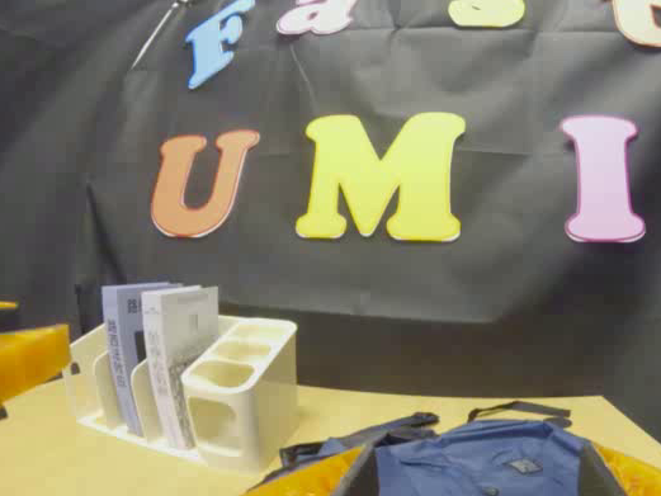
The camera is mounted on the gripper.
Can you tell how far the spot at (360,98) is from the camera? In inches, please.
35.4

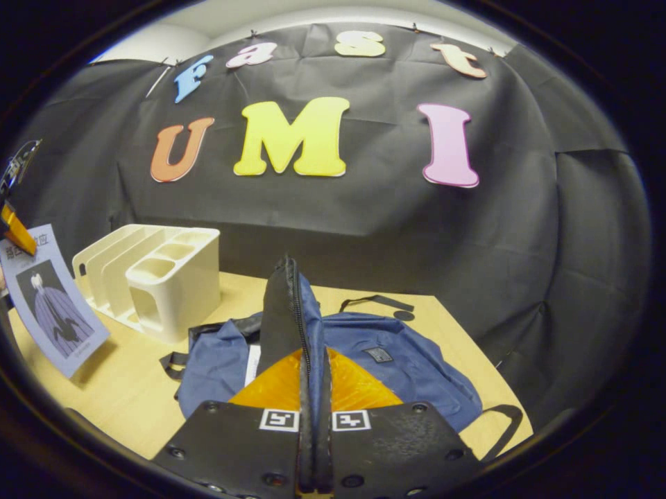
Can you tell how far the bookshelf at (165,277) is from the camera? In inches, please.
10.7

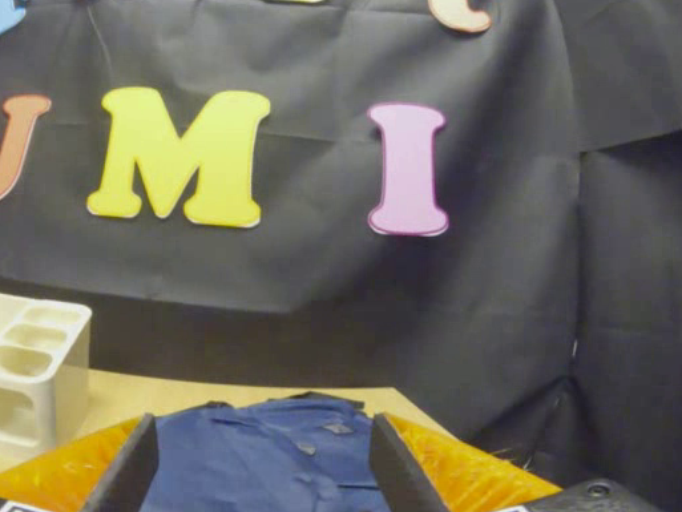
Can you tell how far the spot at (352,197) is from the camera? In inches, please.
32.5

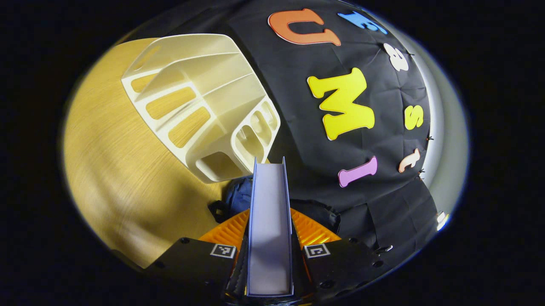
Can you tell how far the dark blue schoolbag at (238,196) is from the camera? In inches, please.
12.7

